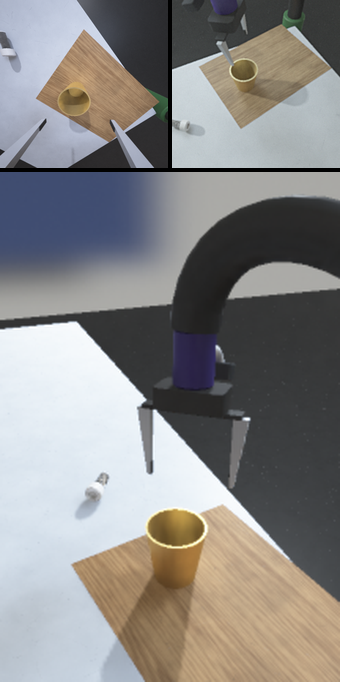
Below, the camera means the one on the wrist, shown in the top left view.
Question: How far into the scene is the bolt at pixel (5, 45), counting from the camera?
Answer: ~8.3 inches

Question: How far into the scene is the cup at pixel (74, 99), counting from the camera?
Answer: ~10.6 inches

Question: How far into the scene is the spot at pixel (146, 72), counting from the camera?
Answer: ~45.1 inches

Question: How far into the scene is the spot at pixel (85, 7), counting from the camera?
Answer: ~34.7 inches

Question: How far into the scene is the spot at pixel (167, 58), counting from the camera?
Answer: ~42.9 inches

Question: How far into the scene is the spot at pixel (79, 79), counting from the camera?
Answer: ~10.6 inches

